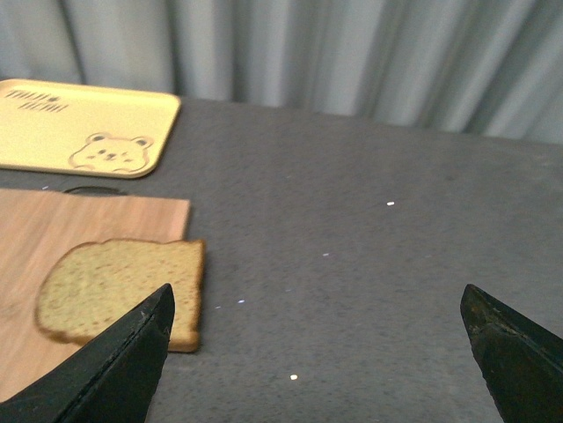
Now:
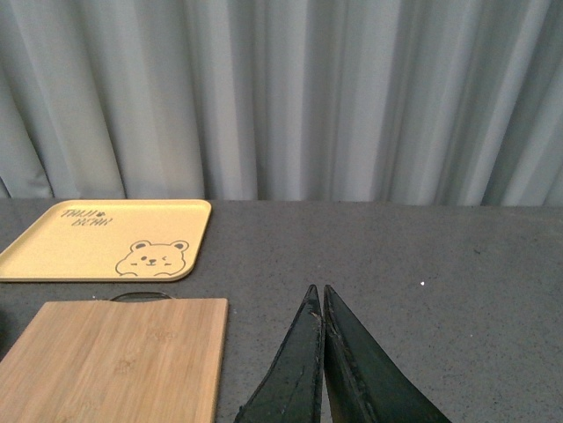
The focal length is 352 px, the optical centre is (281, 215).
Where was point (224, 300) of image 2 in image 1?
[186, 202]
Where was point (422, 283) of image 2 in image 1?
[390, 203]
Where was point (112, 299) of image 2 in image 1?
[64, 191]
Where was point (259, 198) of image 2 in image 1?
[233, 100]
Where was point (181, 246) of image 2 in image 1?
[144, 142]
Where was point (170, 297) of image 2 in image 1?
[128, 194]
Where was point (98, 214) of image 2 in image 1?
[51, 99]
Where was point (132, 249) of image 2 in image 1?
[88, 141]
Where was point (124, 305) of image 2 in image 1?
[78, 198]
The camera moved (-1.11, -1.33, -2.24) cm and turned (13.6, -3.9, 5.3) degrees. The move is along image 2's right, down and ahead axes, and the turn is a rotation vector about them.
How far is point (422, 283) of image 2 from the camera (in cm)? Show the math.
In image 1: (390, 203)
Lens distortion: small
With the camera's turn undone = (390, 203) rotated by (-13.6, 3.9, -5.3) degrees = (421, 276)
Disparity in y = 276 − 283 = -7 px, too small to triangulate
Depth by eye ≈ 50.6 cm
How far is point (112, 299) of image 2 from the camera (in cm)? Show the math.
In image 1: (64, 191)
Lens distortion: small
With the camera's turn undone = (64, 191) rotated by (-13.6, 3.9, -5.3) degrees = (95, 293)
Disparity in x = 95 − 112 = -17 px
Pixels from centre = 95 − 281 = -186 px
Depth = (focal length × move right − pixels from centre × move ahead) / disparity = (352 × (-1.11) − (-186) × (-2.24)) / (-17) = (-390.72 − 416.64) / (-17) = -807.36 / (-17) = 47.5 cm
